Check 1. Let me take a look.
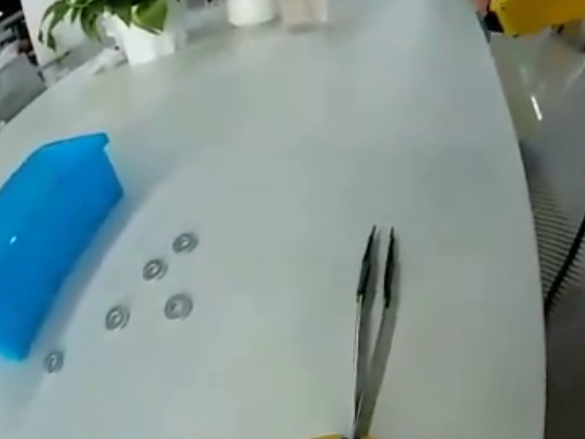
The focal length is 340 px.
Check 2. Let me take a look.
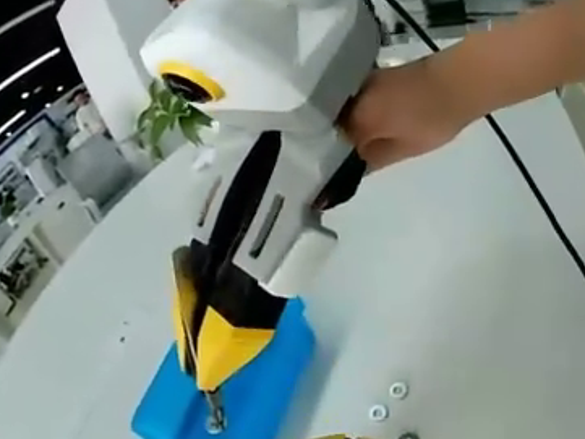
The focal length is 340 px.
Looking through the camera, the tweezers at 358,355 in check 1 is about 146 mm away.
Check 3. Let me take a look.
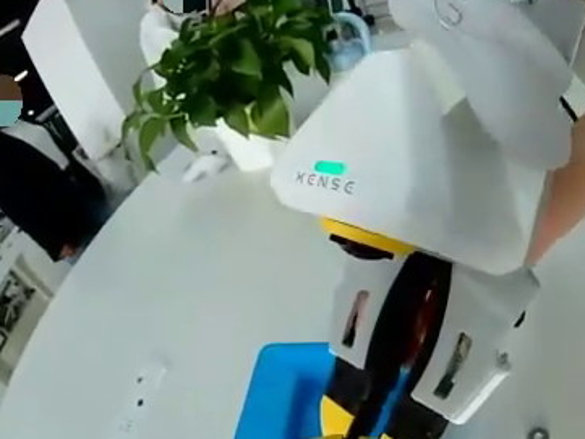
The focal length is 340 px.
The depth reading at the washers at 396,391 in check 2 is 257 mm.
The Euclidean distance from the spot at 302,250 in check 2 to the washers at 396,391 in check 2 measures 187 mm.
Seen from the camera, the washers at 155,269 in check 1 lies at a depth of 201 mm.
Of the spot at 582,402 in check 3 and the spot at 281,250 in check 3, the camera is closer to the spot at 582,402 in check 3.
